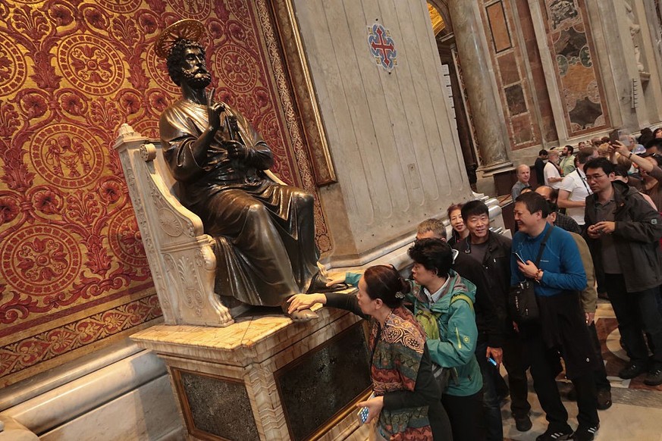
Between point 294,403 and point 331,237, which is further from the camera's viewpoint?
point 331,237

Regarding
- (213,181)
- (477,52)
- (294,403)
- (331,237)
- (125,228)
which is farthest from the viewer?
(477,52)

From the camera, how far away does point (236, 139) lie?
246 centimetres

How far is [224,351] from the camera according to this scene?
1787mm

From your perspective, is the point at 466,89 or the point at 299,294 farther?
the point at 466,89

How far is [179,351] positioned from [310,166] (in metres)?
2.10

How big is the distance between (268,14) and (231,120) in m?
1.82

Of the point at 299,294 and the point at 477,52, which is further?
the point at 477,52

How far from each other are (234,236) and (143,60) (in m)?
1.77

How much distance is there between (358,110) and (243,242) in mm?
2045

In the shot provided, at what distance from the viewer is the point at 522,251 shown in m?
2.35

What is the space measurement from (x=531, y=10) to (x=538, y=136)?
9.38 feet

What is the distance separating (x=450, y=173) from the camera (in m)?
4.67

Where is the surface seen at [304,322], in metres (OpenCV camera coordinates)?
(-0.13, 0.49, 1.97)

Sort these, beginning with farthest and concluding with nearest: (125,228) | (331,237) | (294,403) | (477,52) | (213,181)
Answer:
1. (477,52)
2. (331,237)
3. (125,228)
4. (213,181)
5. (294,403)

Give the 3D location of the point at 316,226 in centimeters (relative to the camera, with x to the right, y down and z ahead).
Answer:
(-13, 5, 362)

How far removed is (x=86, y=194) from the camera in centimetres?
267

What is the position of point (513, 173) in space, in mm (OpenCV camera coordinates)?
(4238, -1081, 9461)

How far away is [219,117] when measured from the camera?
7.11 ft

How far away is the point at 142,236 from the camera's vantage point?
2.50m

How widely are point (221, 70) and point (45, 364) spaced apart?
2.44 metres

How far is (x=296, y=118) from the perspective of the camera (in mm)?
3752

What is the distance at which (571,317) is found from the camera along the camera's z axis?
2227mm
